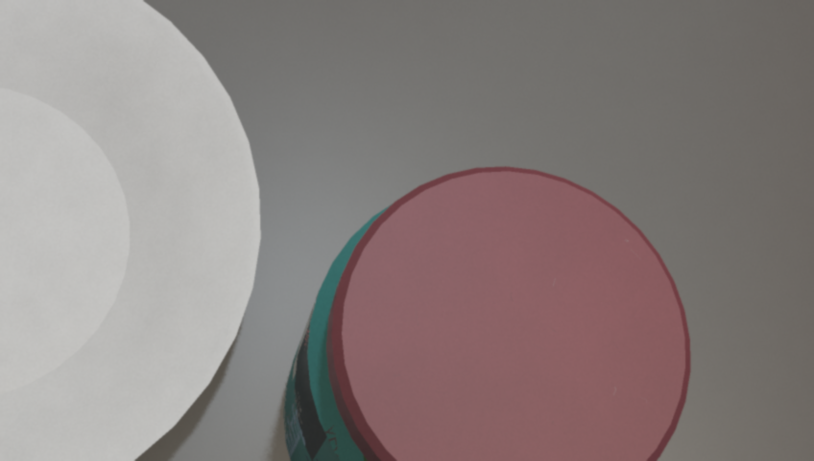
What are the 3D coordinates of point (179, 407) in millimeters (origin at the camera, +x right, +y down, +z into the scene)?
(-60, 47, 357)

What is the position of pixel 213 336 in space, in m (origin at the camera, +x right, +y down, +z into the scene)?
(-0.052, 0.029, 0.366)

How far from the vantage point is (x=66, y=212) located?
0.388 m

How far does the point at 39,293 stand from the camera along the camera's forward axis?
0.379 m

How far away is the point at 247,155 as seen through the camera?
0.383 meters

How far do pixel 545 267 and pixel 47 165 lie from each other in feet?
0.536

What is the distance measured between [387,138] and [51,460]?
0.139m

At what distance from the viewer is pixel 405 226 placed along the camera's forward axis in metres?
0.302

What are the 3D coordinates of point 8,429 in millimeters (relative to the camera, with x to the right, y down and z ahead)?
(-107, 53, 361)

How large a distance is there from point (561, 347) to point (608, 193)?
5.19 inches

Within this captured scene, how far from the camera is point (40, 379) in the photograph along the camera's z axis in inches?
14.61

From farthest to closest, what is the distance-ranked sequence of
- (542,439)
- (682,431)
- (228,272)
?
(682,431) > (228,272) > (542,439)

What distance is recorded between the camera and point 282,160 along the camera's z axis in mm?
408

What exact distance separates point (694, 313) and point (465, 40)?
0.112 meters

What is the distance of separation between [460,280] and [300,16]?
0.154m

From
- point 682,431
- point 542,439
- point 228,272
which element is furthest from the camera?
point 682,431

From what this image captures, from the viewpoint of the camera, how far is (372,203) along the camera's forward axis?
1.340 feet

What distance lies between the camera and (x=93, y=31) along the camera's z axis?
39.4cm

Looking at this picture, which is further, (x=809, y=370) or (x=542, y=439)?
(x=809, y=370)

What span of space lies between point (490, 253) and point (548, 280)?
1.4 centimetres

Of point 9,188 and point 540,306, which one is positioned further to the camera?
point 9,188

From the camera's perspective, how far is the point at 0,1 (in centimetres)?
39.3

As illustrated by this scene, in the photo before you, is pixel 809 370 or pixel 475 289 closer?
pixel 475 289
